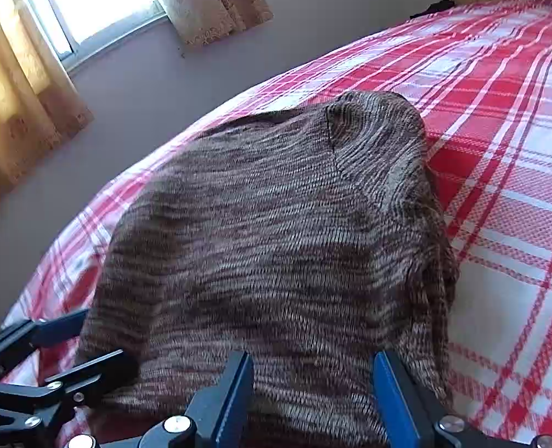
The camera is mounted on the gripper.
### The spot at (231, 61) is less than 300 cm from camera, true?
yes

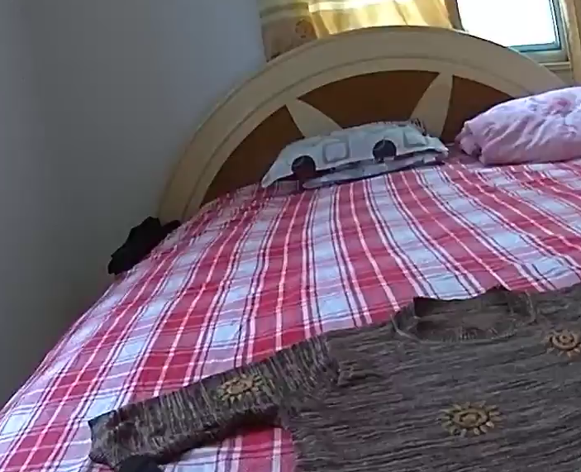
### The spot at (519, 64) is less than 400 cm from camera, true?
yes

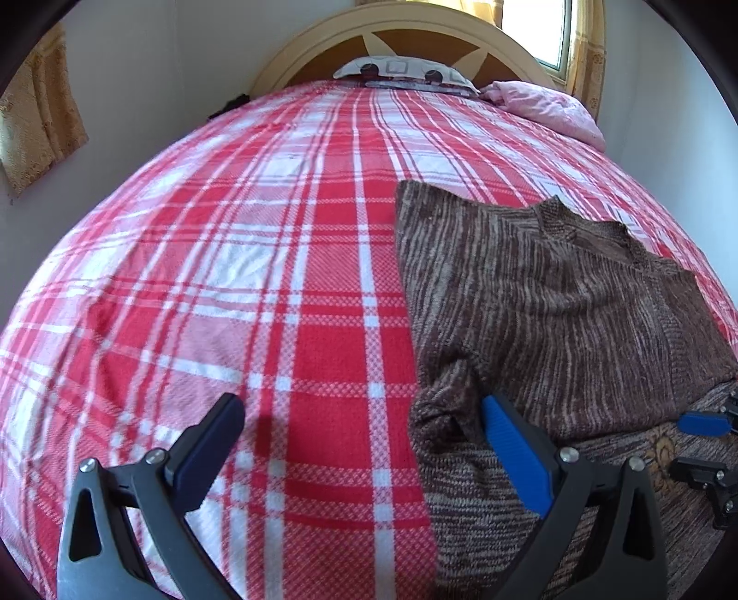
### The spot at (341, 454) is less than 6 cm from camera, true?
no

